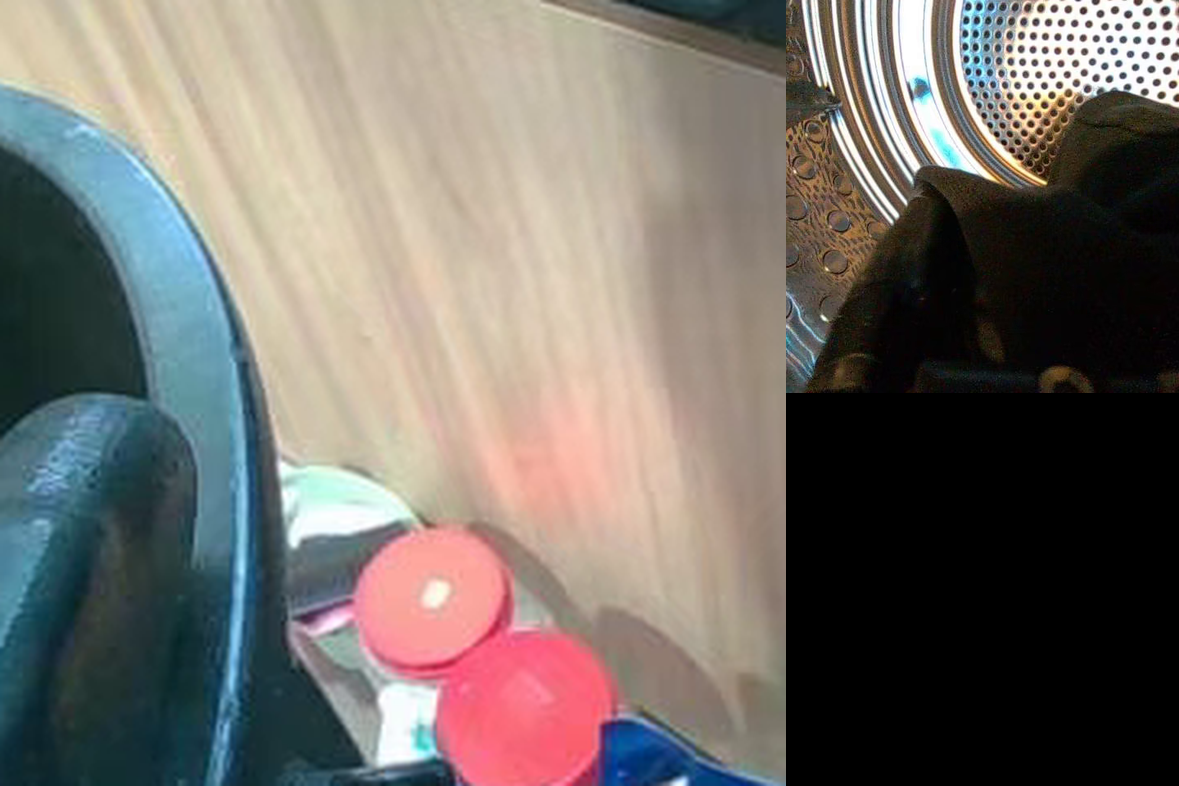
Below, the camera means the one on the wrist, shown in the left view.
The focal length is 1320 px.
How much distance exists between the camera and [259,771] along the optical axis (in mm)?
91

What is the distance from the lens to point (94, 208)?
168 mm

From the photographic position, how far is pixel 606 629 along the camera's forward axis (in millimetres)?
945

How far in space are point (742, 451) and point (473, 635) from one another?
0.304 meters

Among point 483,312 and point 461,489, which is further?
point 461,489

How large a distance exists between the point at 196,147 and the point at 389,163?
23.9 cm

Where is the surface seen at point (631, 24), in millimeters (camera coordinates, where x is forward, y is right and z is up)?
(449, 84, 130)

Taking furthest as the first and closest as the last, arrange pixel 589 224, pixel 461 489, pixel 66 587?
pixel 461 489 > pixel 589 224 > pixel 66 587

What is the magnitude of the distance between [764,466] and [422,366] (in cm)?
29.1

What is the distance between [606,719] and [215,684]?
74.8cm

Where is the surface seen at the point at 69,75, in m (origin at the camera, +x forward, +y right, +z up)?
(0.954, -0.234, 0.233)

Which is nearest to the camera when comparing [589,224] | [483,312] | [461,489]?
[589,224]

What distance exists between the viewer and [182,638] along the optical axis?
97 mm

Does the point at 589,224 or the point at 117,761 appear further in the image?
the point at 589,224

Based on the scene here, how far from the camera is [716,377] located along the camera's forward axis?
0.579 meters

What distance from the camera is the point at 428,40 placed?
1.832 feet

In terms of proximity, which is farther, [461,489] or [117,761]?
[461,489]

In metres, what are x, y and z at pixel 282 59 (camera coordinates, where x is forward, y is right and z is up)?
(0.677, -0.056, 0.174)

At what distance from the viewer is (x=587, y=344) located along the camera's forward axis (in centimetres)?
65.0

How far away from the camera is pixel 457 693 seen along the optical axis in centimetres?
83.9

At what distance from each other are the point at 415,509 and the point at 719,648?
1.084 ft

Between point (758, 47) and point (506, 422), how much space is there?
41.9 cm

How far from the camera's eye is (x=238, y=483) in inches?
4.58
